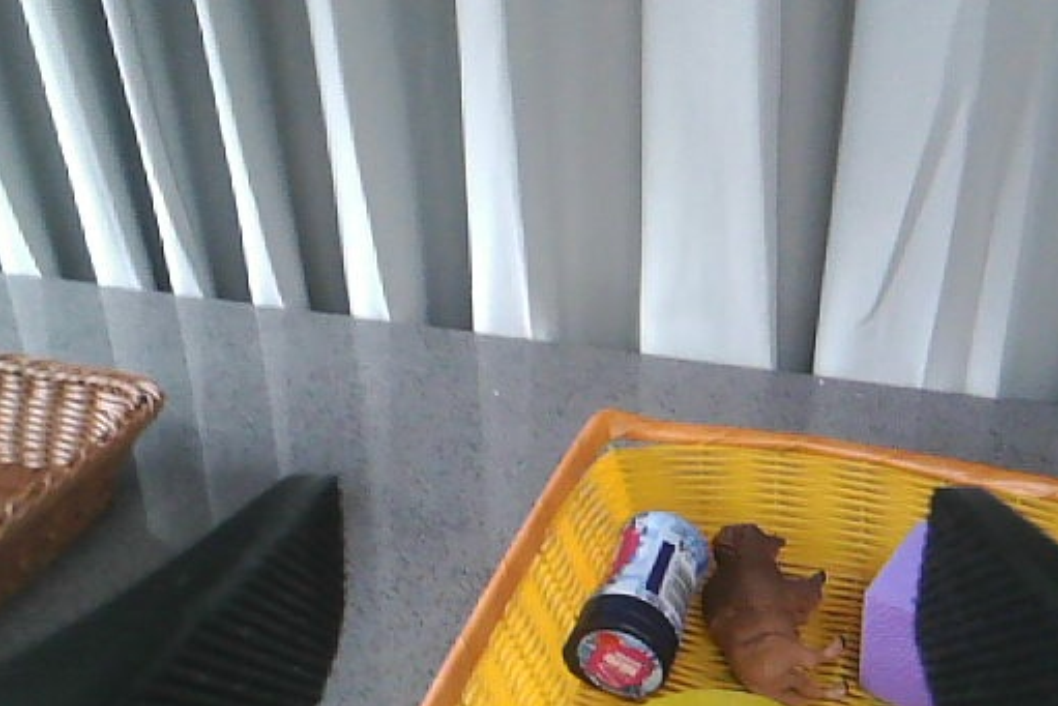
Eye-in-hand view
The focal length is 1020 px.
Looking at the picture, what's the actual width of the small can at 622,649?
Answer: Approximately 1.6 inches.
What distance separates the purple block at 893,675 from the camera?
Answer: Approximately 17.9 inches.
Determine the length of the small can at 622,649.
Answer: Approximately 3.3 inches.
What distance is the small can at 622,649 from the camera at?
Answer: Approximately 17.7 inches.
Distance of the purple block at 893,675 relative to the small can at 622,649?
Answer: Approximately 4.8 inches.
